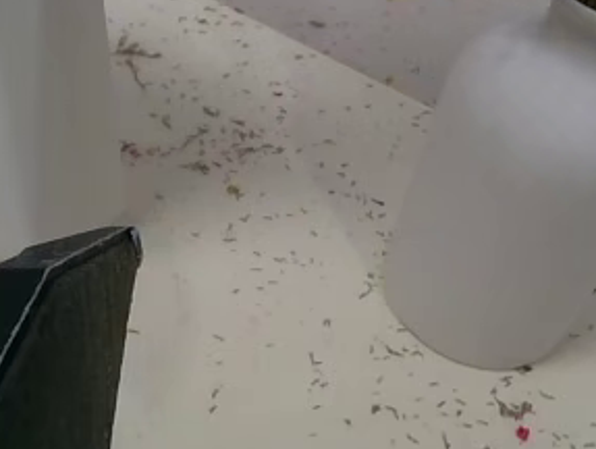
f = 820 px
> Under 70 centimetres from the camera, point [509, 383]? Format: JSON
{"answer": true}
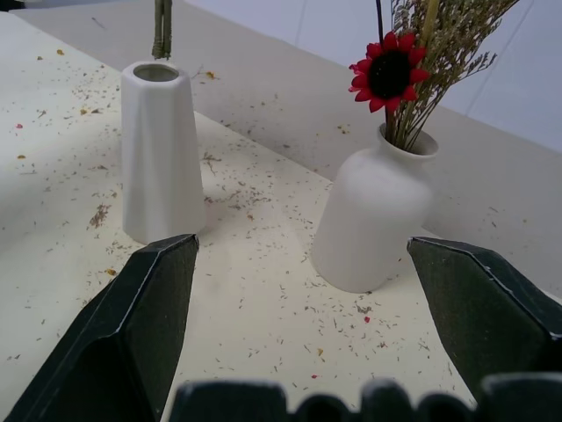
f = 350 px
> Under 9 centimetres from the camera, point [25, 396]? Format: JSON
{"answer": true}
